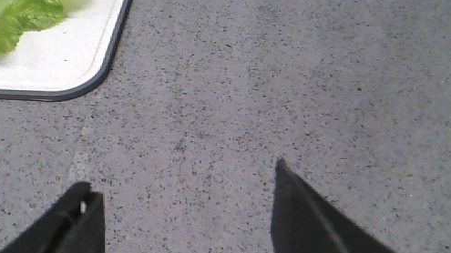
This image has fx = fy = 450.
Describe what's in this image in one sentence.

A speckled grey surface with two blurry dark gripper fingers at the bottom edge and, in the top-left corner, part of a white dark-rimmed board or tray with something leafy and green on it.

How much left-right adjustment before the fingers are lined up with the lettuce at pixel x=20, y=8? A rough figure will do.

Maybe 169 millimeters to the left.

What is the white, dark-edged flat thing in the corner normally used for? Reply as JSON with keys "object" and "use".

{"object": "white board or tray with a dark rim", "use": "holding or preparing food"}

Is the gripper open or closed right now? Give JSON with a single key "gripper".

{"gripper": "open"}

